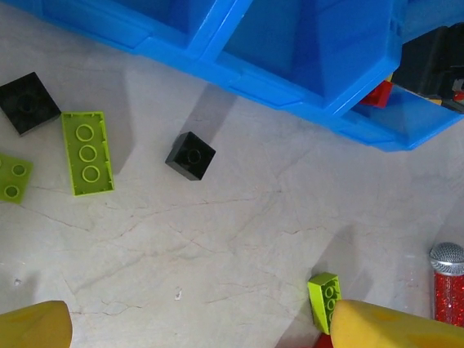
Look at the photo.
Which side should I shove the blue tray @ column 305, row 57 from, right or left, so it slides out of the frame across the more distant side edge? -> Right
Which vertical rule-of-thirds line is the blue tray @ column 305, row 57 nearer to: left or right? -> Right
